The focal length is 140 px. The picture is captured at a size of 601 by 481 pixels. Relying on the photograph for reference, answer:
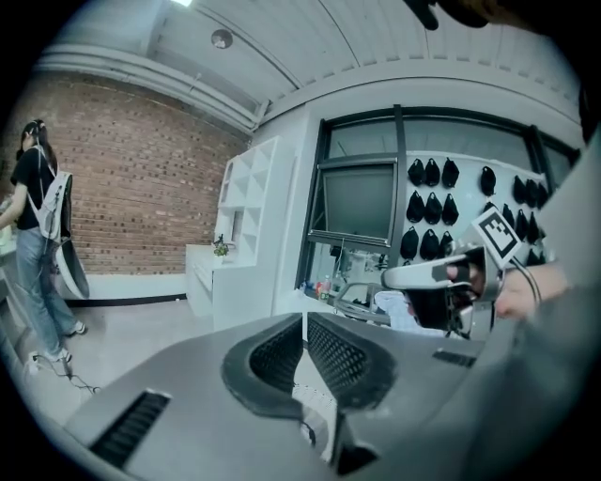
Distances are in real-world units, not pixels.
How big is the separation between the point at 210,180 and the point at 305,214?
136.8 centimetres

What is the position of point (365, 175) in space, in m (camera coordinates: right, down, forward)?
(0.662, -0.708, 1.341)

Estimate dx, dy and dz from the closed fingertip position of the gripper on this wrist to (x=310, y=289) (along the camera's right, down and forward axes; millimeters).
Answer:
(77, 508, 1498)

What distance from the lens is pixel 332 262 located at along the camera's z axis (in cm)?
162.8

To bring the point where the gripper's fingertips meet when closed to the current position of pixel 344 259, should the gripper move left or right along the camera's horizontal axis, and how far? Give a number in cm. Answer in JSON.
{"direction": "right", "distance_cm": 45.5}

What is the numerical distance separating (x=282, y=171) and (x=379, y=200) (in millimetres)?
996

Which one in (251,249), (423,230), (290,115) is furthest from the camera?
(290,115)

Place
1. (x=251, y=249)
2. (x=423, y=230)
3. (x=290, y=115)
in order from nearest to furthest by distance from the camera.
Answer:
(x=423, y=230) → (x=251, y=249) → (x=290, y=115)

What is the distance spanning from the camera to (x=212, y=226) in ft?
5.762

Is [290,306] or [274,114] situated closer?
[290,306]

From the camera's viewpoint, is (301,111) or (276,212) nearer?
(276,212)

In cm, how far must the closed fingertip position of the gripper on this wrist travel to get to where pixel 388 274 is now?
10.9

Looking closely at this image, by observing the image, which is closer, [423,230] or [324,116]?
[423,230]

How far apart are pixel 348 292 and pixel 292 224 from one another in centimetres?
98.3

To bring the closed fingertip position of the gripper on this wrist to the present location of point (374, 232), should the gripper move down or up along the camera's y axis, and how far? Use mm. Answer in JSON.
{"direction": "up", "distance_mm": 154}

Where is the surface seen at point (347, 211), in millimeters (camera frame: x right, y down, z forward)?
(505, -342, 1533)

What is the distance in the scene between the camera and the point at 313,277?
69.39 inches

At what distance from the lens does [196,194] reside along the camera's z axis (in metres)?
1.506

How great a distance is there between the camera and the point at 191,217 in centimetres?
150.2

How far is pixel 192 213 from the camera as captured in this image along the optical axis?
1.512 m

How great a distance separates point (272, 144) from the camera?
114.5 centimetres

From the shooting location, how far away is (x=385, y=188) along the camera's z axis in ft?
4.077

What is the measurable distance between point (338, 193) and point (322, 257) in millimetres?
796

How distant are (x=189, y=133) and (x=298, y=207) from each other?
1706 mm

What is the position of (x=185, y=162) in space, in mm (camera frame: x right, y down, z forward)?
(-1437, -981, 1294)

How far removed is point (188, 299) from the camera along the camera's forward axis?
1.416 m

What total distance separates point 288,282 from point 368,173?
1.442m
